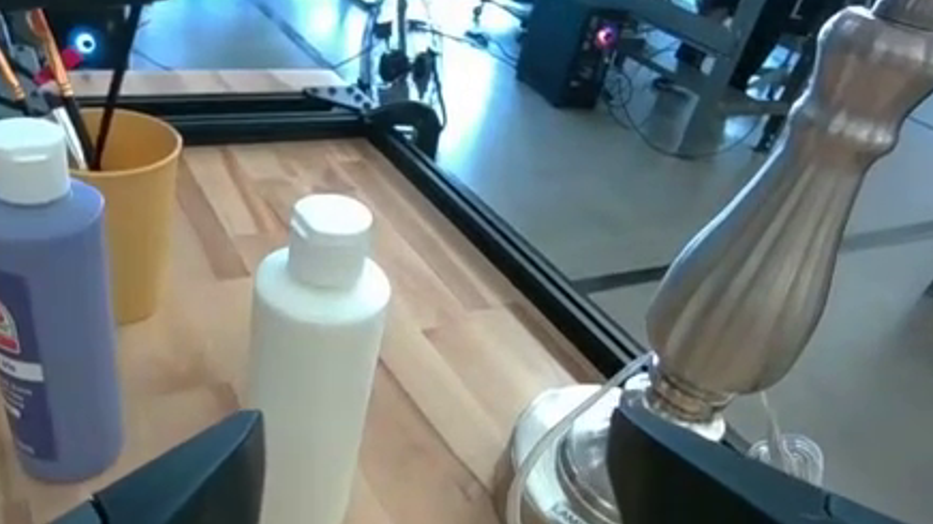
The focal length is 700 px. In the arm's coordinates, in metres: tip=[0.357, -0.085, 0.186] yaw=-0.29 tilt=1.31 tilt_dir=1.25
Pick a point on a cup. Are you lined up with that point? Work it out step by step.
Cup: pixel (125, 212)
Going straight down, the gripper lands: below the picture
Error right in the picture ≈ -0.139 m
Error up in the picture ≈ 0.253 m
Picture right, in the arm's axes = (cos(yaw), sin(yaw)) = (cos(-0.29), sin(-0.29)) = (0.958, -0.286)
Picture up, in the arm's axes = (-sin(yaw), cos(yaw)) = (0.286, 0.958)
Move = error right × picture right + error up × picture up = -0.139 × (0.958, -0.286) + 0.253 × (0.286, 0.958) = (-0.061, 0.282) m
New position = tip + move = (0.357, -0.085) + (-0.061, 0.282) = (0.296, 0.197) m
Distance to move = √((-0.061)² + 0.282²) = 0.289 m
Lined up (within 0.02 m)? 0.289 ≥ 0.02, so no
